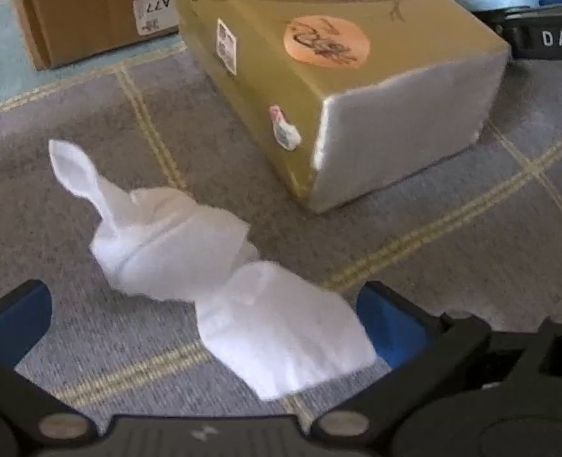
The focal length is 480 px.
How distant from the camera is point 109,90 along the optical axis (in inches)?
8.40

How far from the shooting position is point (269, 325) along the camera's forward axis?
0.129 m

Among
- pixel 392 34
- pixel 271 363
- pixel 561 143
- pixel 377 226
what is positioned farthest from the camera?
pixel 561 143

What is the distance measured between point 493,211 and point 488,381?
0.119 m

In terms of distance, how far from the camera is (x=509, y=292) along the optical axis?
17.1cm

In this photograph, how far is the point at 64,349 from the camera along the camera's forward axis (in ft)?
0.474

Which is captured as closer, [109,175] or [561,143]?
[109,175]

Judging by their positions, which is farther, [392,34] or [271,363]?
[392,34]

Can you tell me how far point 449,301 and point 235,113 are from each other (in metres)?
0.122

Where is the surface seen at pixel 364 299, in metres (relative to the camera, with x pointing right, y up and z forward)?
(0.024, -0.021, 0.136)

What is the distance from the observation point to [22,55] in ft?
0.742

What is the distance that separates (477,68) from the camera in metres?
0.161

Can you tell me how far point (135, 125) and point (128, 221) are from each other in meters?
0.085

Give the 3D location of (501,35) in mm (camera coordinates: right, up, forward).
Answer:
(103, 82, 185)

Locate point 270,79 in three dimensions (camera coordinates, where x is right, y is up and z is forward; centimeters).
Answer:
(-0.3, 5.1, 16.0)

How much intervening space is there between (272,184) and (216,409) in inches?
3.56

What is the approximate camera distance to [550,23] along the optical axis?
6.24 inches

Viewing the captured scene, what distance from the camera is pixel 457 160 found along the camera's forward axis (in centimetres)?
20.5

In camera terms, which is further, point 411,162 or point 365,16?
point 411,162

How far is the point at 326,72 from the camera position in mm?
140

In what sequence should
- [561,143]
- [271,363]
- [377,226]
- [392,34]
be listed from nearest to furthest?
1. [271,363]
2. [392,34]
3. [377,226]
4. [561,143]

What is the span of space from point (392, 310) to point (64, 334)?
10.6 cm

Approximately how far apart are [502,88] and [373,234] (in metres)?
0.129
